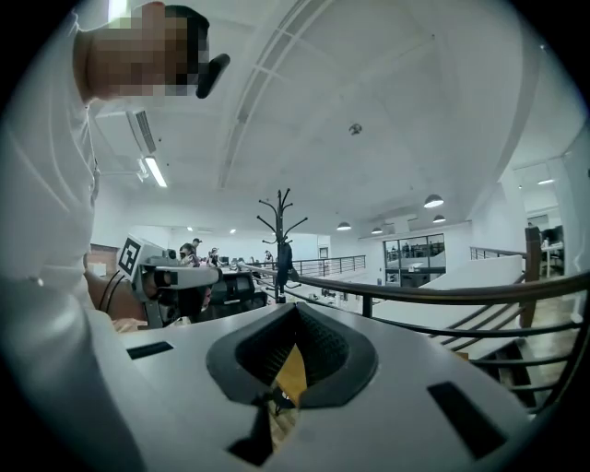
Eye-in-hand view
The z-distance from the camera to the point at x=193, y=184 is 3.5m.
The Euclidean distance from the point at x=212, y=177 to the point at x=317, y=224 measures 4.0m.
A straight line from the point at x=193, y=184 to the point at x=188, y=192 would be 0.3m long.
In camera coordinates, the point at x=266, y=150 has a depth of 2.8m.
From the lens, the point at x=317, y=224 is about 5.5m away.
